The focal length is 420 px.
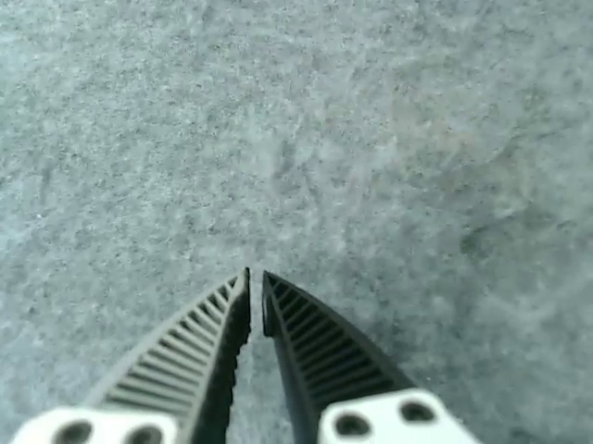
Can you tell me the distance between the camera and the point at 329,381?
0.090m

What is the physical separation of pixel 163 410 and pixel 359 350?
0.144 ft

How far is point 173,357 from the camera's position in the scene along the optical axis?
94 mm

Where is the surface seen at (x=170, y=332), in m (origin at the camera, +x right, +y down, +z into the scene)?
(-0.031, 0.026, 0.103)

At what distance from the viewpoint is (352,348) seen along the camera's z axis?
0.098 metres

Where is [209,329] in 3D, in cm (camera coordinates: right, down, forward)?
(-2.1, 2.6, 10.3)

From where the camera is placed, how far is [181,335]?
101 mm

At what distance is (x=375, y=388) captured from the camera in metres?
0.087

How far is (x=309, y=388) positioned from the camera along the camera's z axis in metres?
0.088

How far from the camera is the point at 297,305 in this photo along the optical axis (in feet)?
0.382

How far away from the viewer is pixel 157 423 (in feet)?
0.242

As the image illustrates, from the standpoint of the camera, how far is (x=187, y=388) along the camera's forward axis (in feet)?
0.285

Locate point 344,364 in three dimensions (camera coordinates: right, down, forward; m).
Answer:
(0.011, 0.031, 0.094)
